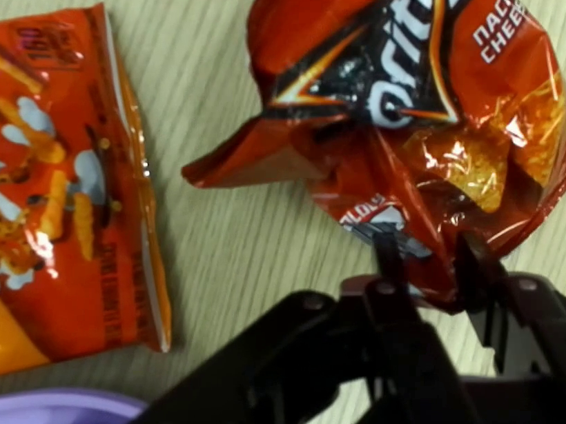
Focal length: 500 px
[INFO] camera depth of the cheetah-printed bag seen at (29, 196) (cm): 15
[INFO] closer: the point at (140, 364) or the point at (255, 338): point at (255, 338)
[INFO] distance from the cheetah-printed bag seen at (29, 196) to the point at (46, 415) (cm): 8
[INFO] the point at (239, 375) camera range (cm): 10
[INFO] Distance (the point at (239, 375), the point at (151, 396)) (cm): 11
